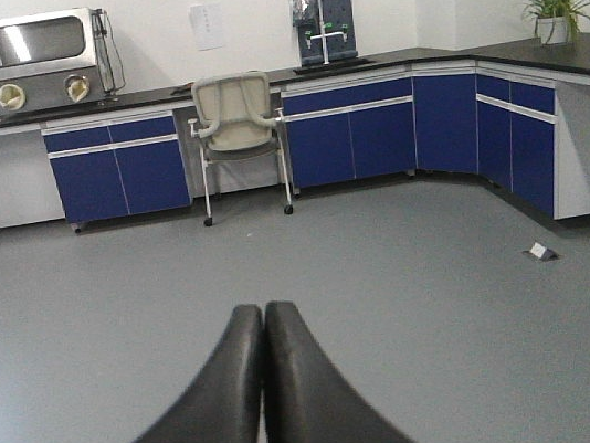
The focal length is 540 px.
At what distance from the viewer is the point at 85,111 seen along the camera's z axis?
10.175ft

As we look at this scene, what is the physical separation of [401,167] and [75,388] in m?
2.32

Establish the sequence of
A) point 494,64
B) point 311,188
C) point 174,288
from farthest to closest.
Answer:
1. point 311,188
2. point 494,64
3. point 174,288

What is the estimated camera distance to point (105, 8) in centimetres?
351.5

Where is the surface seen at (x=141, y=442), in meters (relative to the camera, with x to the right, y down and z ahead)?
(-0.019, 0.027, 0.067)

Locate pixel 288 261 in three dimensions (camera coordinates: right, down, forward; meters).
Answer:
(-0.030, 0.187, 2.573)

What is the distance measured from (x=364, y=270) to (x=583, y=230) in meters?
0.97

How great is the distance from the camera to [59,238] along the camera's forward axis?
3.36 m

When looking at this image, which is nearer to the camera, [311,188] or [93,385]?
[93,385]

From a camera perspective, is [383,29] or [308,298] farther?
[383,29]

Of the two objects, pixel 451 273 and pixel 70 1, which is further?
pixel 70 1

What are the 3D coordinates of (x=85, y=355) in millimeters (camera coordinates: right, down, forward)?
(-786, 502, 2034)

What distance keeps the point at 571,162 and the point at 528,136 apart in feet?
0.81

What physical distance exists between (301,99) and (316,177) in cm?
49.1

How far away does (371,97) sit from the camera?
3271 millimetres

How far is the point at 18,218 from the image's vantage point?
3.59m

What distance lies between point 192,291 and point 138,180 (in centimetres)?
113.7

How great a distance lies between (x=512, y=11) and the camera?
3.23 meters

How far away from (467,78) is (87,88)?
85.98 inches

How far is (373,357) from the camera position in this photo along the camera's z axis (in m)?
1.80

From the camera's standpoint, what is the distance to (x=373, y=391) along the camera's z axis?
164.8cm

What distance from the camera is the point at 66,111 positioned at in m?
3.14

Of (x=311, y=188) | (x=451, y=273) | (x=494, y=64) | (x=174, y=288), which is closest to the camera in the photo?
(x=451, y=273)
